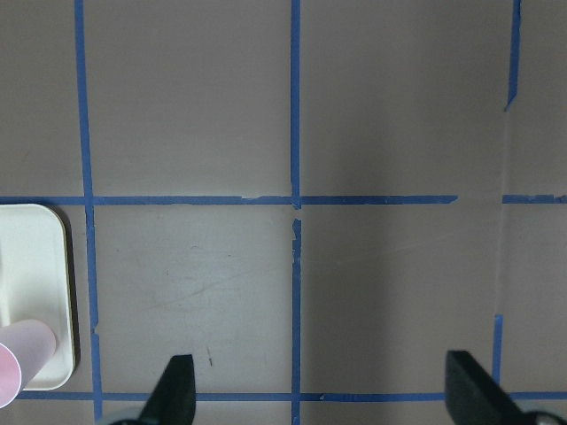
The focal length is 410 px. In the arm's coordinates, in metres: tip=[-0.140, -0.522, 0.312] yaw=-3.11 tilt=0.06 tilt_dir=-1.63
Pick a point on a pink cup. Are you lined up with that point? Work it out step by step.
Pink cup: at (27, 340)
Where the gripper would land: (297, 247)
Gap right in the picture ≈ -0.293 m
Gap up in the picture ≈ -0.088 m
Picture right, in the arm's axes = (cos(yaw), sin(yaw)) = (cos(-3.11), sin(-3.11)) = (-1.000, -0.032)
Picture up, in the arm's axes = (-sin(yaw), cos(yaw)) = (0.032, -1.000)
Move = gap right * picture right + gap up * picture up = -0.293 * (-1.000, -0.032) + (-0.088) * (0.032, -1.000) = (0.290, 0.097) m
Target = tip + move = (-0.140, -0.522) + (0.290, 0.097) = (0.150, -0.425) m
Distance to move = sqrt(0.290^2 + 0.097^2) = 0.306 m
Lined up (within 0.02 m)? 0.306 >= 0.02, so no
